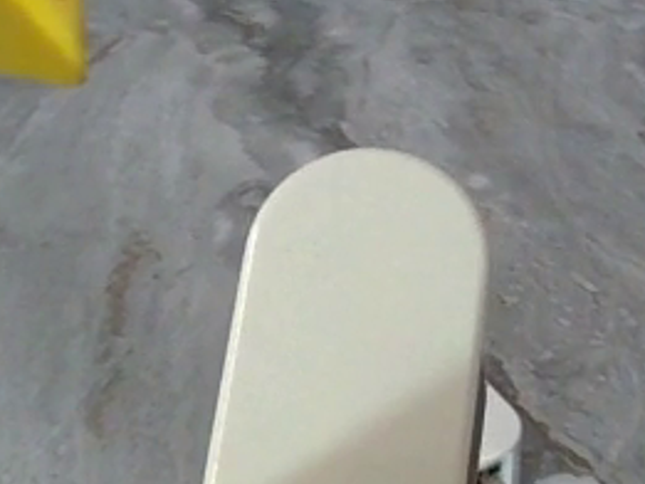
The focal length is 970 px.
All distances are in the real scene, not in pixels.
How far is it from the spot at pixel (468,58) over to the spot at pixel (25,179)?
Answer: Roughly 0.241 m in a straight line.
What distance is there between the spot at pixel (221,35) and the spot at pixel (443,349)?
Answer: Somewhere around 0.533 m.
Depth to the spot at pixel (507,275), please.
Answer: 0.387 m, roughly.
